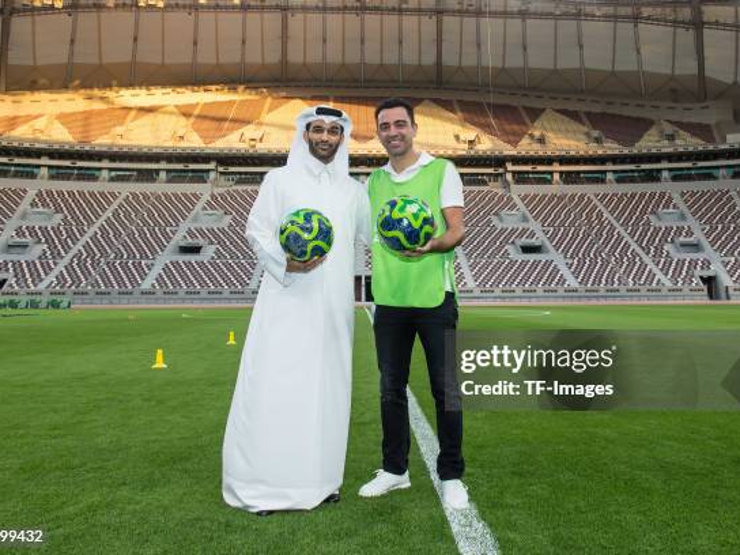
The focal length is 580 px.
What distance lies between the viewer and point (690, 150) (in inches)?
1986

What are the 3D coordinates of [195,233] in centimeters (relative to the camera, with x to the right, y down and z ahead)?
(-1417, -358, 4712)

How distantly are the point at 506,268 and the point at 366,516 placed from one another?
41448mm

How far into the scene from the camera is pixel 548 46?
184 ft

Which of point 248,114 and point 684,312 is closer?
point 684,312

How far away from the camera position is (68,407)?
5.90 meters

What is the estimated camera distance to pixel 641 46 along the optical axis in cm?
5559

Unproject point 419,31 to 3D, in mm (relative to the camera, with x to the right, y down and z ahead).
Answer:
(4713, -23311, 55188)

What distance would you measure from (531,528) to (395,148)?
2196 mm

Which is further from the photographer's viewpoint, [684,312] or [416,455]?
[684,312]

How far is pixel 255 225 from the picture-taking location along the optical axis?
136 inches

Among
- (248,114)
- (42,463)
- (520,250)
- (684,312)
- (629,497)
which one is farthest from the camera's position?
(248,114)

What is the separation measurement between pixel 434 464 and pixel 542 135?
5556cm

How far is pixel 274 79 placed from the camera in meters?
57.2

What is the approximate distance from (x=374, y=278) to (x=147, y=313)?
28405 millimetres

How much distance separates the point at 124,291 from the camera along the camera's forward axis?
40.7 m

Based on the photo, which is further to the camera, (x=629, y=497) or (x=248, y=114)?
(x=248, y=114)

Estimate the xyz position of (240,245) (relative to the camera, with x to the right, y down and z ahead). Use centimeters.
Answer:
(-1020, -251, 4562)

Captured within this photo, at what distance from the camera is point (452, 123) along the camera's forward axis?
55281mm

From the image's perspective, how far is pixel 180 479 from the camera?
3.62m

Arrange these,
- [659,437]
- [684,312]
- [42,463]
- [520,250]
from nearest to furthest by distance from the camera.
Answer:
1. [42,463]
2. [659,437]
3. [684,312]
4. [520,250]

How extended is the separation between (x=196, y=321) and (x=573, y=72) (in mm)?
48958

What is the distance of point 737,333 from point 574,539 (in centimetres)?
1155
